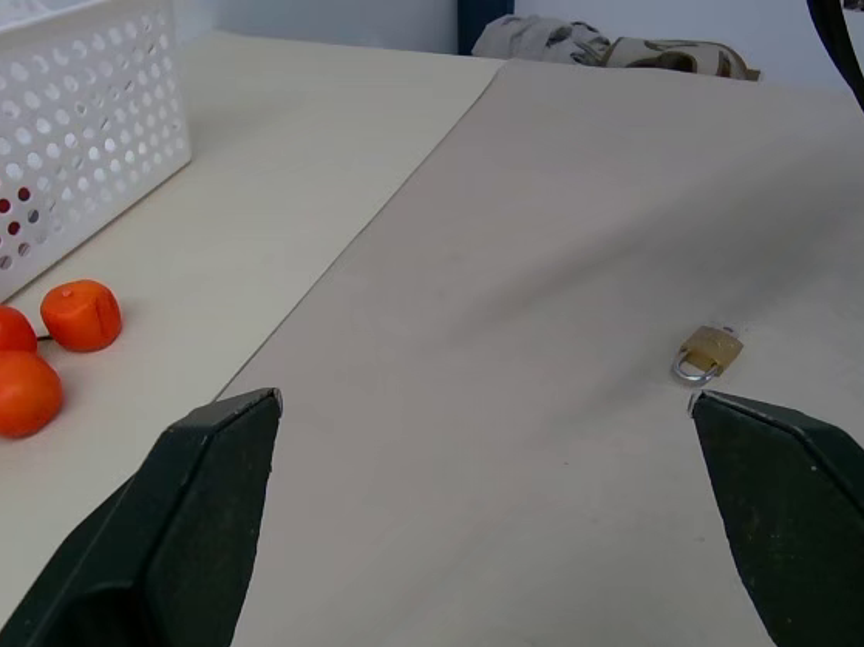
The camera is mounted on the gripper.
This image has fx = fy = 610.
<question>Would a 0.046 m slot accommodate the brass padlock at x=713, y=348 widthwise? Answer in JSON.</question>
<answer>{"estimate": true}</answer>
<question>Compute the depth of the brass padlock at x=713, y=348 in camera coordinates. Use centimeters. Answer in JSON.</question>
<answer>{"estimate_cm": 29.6}</answer>
